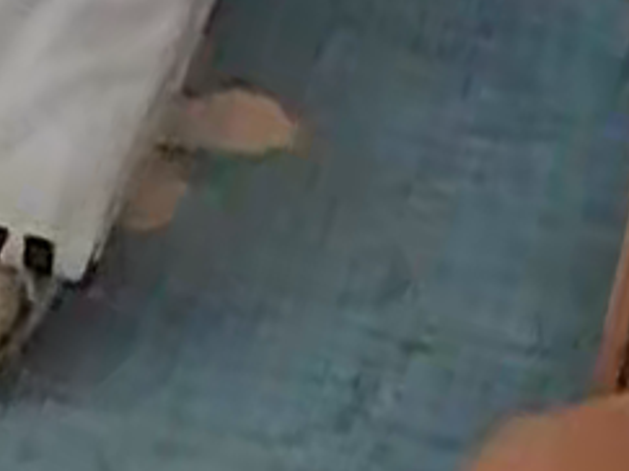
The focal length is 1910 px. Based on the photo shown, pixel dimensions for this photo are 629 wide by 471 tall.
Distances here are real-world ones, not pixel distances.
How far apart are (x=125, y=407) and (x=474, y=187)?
0.195 meters

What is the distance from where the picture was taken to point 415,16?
2.829 ft

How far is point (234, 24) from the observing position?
0.829m

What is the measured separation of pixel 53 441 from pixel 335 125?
0.724 feet

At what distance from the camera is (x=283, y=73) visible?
83.4 centimetres

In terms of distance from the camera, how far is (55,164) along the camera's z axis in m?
0.764

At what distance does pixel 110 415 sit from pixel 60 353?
30 mm

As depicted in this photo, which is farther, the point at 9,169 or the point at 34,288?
the point at 9,169

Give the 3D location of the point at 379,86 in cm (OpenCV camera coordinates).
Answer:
(2.9, -6.6, 84.8)

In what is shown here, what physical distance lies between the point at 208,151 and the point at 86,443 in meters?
0.175

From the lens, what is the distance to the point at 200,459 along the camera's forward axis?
0.647 meters

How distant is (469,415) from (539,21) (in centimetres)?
26.0

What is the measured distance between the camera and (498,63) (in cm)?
84.3

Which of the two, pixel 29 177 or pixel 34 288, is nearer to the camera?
pixel 34 288

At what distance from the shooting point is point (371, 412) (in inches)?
26.24

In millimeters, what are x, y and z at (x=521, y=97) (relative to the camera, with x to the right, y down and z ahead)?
(89, -59, 818)

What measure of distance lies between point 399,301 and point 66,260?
135mm

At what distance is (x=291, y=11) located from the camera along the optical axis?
84.3 centimetres

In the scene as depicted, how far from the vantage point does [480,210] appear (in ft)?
2.549

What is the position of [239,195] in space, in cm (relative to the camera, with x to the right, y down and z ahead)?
(-3.0, -1.6, 77.2)

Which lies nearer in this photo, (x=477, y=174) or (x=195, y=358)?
(x=195, y=358)
